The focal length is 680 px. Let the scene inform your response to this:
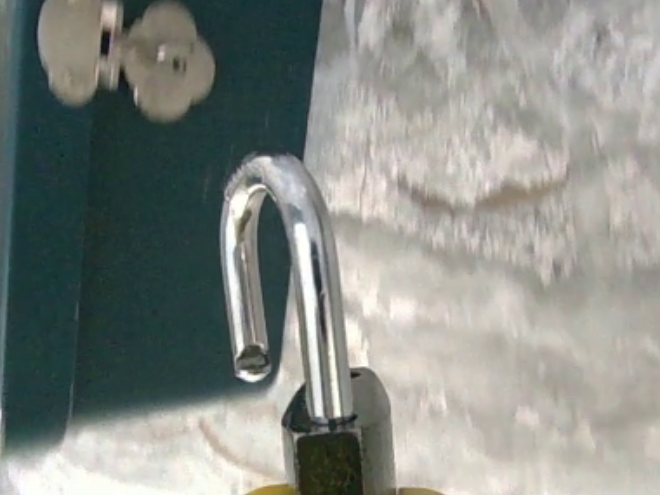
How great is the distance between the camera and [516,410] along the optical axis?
0.440ft

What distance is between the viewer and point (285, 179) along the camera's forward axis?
0.260ft

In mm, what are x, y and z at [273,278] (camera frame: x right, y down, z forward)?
(-15, 8, 176)

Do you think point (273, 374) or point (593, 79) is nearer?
point (593, 79)

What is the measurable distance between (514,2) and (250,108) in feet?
0.206

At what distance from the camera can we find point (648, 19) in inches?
4.61

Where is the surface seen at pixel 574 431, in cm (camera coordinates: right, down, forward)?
(4.6, 3.5, 12.6)

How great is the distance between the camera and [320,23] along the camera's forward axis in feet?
0.564

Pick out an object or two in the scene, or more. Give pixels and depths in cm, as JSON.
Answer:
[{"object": "blue tin", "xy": [181, 204], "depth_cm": 15.1}, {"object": "padlock", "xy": [336, 464], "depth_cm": 7.1}]

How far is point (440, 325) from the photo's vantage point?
5.80 inches

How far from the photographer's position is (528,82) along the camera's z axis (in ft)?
0.435

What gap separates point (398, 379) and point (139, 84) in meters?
0.085

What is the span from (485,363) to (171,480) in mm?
128

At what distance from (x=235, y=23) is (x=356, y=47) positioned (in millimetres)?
30

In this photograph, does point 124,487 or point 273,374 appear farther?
point 124,487

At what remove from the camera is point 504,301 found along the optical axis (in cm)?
13.6

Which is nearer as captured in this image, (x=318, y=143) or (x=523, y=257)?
(x=523, y=257)

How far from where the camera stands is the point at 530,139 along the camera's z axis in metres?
0.132
